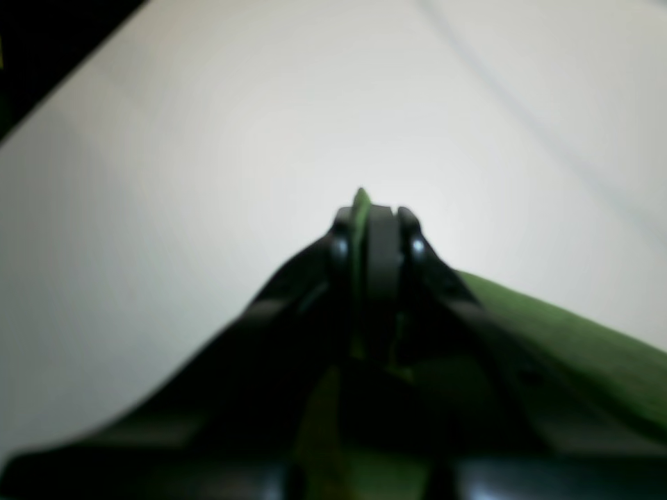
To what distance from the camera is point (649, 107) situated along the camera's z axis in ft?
0.950

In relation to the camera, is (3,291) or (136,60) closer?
(3,291)

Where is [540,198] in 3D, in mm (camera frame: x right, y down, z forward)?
(148, -37, 257)

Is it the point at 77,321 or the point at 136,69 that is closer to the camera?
the point at 77,321

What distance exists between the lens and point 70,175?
283 mm

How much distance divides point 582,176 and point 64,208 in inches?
14.39

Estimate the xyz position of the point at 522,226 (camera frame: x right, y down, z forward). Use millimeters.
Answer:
(130, -16, 248)

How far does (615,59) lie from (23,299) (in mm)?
488

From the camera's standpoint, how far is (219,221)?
262mm

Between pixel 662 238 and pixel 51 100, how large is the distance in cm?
46.4

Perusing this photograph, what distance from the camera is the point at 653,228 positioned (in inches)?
9.49

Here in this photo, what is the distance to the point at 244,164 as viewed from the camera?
0.282 meters

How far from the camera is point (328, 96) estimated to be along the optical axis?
30.8 cm

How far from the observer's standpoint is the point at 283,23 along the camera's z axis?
350 millimetres

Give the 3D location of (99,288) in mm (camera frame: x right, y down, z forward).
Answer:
(-142, 24, 244)

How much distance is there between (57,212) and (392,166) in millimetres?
231

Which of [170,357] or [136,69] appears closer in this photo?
[170,357]

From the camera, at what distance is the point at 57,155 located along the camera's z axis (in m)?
0.290

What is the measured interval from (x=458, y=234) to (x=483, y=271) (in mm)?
31

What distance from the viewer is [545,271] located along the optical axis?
23.3 centimetres

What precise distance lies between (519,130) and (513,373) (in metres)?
0.276
